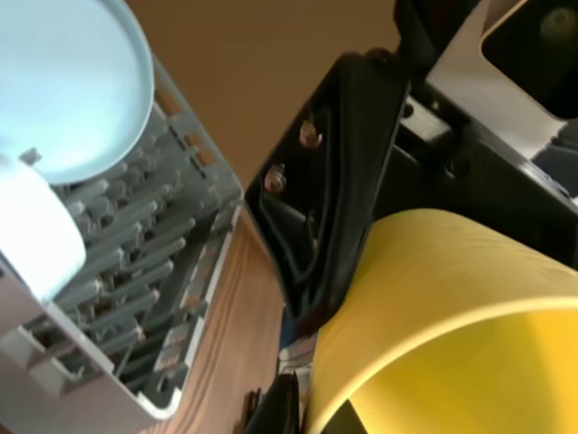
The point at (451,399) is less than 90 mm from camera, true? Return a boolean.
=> False
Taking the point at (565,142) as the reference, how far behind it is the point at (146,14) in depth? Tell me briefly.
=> Something like 641 mm.
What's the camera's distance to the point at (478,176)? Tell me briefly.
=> 154 mm or so.
